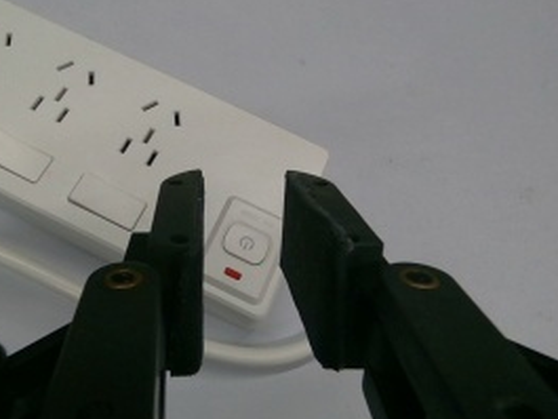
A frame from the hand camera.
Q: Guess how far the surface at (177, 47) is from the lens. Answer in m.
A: 0.247 m
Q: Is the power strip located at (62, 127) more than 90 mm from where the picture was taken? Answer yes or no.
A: Yes
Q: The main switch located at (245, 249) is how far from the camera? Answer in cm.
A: 18.4 cm
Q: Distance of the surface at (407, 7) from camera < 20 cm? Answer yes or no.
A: No
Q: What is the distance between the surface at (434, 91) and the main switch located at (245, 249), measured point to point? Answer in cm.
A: 16.3 cm
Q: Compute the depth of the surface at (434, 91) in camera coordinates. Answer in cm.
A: 27.8 cm
